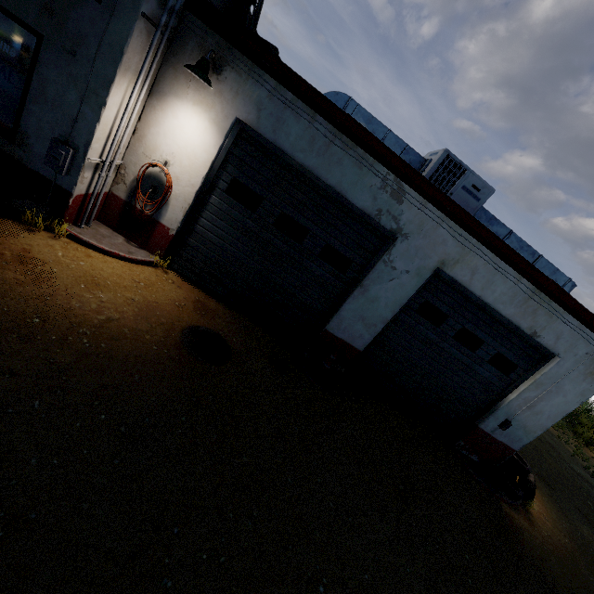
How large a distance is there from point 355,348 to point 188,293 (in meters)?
3.74

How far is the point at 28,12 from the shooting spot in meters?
3.92

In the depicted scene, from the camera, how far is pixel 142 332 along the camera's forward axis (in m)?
4.39

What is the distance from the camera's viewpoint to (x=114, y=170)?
5.37 metres

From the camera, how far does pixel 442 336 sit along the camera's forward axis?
659cm

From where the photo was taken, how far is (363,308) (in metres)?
6.24

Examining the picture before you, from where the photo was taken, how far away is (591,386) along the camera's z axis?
6719 mm

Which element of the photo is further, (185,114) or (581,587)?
(581,587)

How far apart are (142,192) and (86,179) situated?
894 millimetres

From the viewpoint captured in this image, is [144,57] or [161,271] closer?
[144,57]

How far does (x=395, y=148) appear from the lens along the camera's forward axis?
622cm

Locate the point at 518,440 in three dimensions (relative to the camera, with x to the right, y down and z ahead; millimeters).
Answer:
(5491, 3557, 7367)

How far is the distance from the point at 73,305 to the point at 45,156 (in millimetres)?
2493

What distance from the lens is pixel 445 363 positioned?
6840mm

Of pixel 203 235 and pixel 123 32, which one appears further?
pixel 203 235

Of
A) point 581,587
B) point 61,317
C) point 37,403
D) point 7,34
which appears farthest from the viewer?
point 581,587

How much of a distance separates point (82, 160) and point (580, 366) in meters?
10.4

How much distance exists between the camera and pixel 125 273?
17.1 ft

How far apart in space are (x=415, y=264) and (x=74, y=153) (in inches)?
238

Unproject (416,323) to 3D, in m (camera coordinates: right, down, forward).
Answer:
(2.61, 0.58, 6.50)

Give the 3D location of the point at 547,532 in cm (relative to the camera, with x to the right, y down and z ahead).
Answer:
(609, 573, 723)

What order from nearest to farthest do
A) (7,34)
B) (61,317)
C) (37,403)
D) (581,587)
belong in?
(37,403) → (61,317) → (7,34) → (581,587)

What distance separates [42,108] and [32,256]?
85.3 inches
